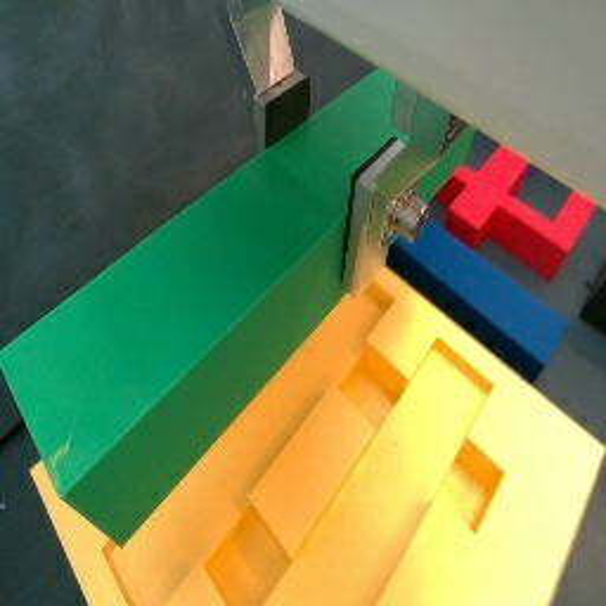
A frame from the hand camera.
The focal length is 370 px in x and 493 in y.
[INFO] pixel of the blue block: x=493, y=297
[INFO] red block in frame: Yes
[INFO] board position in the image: x=401, y=486
